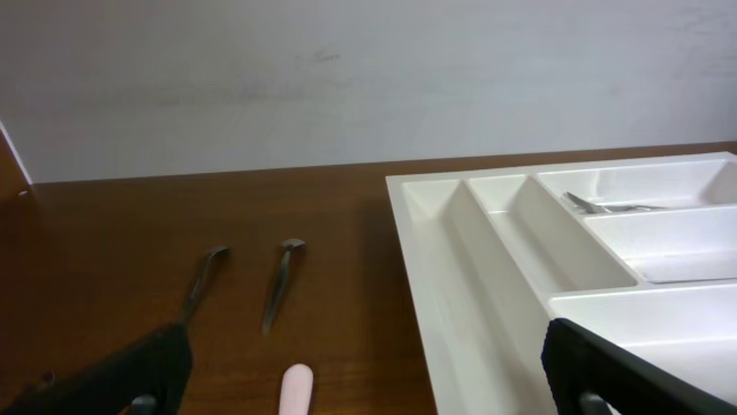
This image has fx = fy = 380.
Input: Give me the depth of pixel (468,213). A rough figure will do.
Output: roughly 42 cm
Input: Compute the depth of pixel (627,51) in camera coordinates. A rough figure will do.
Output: roughly 56 cm
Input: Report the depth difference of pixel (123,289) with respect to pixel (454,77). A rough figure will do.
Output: roughly -18 cm
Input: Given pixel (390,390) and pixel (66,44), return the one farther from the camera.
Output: pixel (66,44)
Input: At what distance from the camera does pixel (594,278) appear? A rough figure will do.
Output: roughly 34 cm
